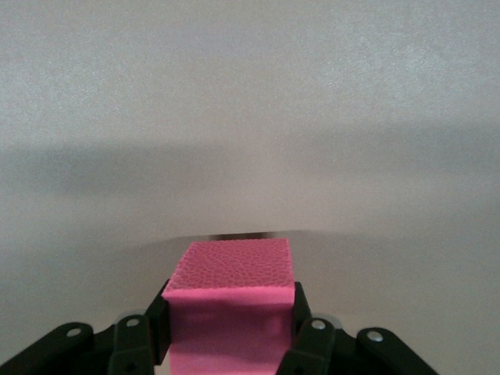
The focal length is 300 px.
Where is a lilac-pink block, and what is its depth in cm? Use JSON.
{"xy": [230, 291], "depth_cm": 13.0}
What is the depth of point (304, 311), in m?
0.127
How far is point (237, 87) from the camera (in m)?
0.182
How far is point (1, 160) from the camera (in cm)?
19.2
